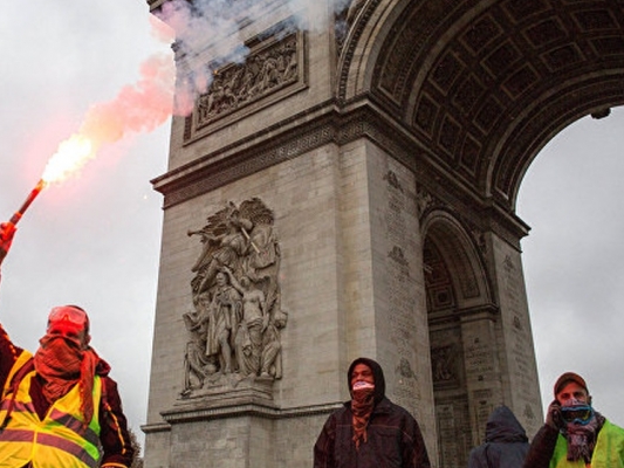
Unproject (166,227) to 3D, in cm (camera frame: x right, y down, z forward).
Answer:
(-373, -17, 1676)

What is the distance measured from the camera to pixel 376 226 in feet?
45.6

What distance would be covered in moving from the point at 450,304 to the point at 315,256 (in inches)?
240

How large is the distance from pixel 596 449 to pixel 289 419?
9.94 meters

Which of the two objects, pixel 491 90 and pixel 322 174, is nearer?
pixel 322 174

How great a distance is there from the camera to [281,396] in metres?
13.1

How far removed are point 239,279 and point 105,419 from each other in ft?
38.7

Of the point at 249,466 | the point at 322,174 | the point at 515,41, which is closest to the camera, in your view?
the point at 249,466

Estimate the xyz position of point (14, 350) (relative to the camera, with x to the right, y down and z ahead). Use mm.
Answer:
(-1293, 508, 2782)

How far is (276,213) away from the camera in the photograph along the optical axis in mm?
14822

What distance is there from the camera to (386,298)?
13.5 m

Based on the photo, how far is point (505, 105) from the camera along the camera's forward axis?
1967 cm

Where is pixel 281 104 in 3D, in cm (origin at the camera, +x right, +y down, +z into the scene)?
(-74, -311, 1591)

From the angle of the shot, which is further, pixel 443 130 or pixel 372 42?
pixel 443 130

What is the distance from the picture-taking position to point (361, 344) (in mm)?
12809

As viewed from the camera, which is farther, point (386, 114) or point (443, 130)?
point (443, 130)

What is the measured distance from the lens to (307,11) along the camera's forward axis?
16.4 metres

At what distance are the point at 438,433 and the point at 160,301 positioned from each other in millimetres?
8029

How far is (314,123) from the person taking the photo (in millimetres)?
14904

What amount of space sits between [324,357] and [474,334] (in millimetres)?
6347

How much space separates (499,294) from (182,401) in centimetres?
908

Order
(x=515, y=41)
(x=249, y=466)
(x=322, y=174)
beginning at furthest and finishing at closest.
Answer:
(x=515, y=41) > (x=322, y=174) > (x=249, y=466)

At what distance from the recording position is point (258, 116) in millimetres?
16230
